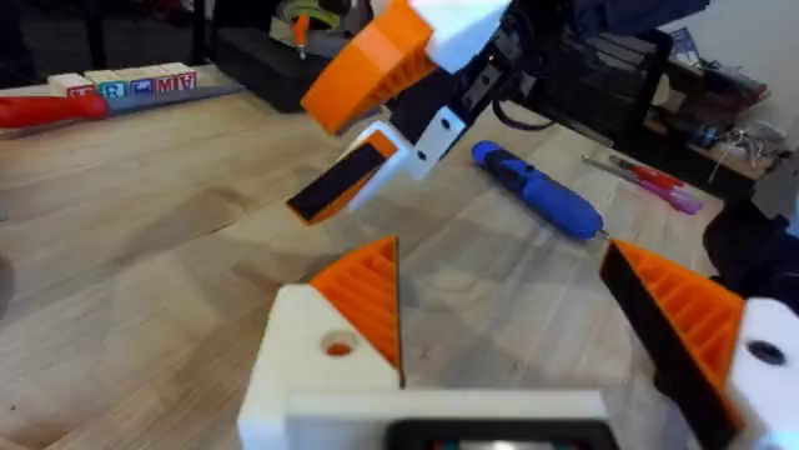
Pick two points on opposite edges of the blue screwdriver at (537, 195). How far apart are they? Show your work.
Physical span ≈ 4.4 cm
Endpoints: (530, 207), (549, 177)
Apparent span = √((549 - 530)² + (207 - 177)²) = 36 px
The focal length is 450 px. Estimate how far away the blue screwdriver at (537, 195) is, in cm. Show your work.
Distance = focal length · physical span / apparent span = 450 · 4.4 / 36 = 55.0 cm
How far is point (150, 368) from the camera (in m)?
0.289
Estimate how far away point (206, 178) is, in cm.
46.4
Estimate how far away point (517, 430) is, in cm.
8.0
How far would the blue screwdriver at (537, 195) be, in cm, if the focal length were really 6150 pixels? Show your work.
Distance = focal length · physical span / apparent span = 6150 · 4.4 / 36 = 751.7 cm
